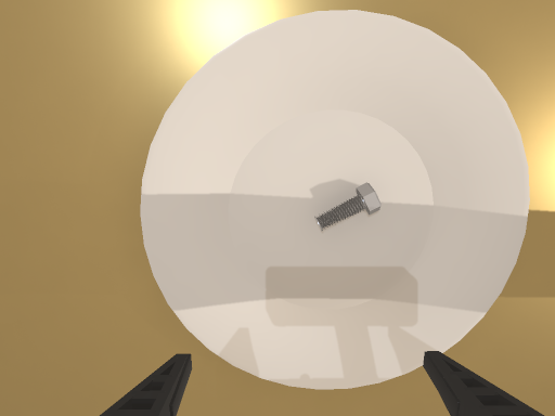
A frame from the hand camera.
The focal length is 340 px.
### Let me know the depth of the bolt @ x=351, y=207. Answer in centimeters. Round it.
19 cm.

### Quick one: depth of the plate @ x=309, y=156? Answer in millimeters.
197 mm.

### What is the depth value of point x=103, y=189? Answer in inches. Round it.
8 in.

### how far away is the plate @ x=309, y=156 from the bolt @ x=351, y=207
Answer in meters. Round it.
0.04 m.

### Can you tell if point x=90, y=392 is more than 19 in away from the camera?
No.

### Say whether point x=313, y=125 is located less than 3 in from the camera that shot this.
No.

